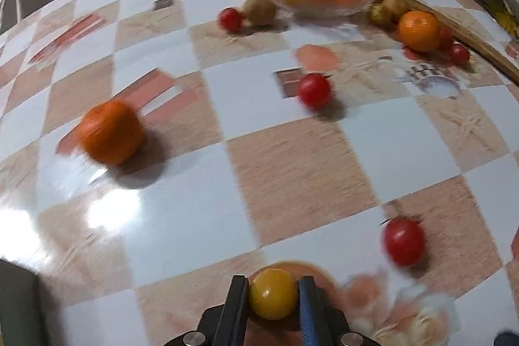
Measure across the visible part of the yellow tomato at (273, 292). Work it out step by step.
Physical size ≈ 2.2 cm
Edge pixels: (273, 268), (273, 320)
Apparent size = 320 - 268 = 52 px
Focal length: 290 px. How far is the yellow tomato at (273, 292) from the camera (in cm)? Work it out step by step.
Distance from the camera = focal length × physical size / apparent size = 290 × 2.2 / 52 = 12.3 cm
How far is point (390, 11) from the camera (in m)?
0.187
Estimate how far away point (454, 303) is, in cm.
12.5
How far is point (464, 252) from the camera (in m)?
0.134
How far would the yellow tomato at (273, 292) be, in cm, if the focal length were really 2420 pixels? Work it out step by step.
Distance from the camera = focal length × physical size / apparent size = 2420 × 2.2 / 52 = 102.4 cm
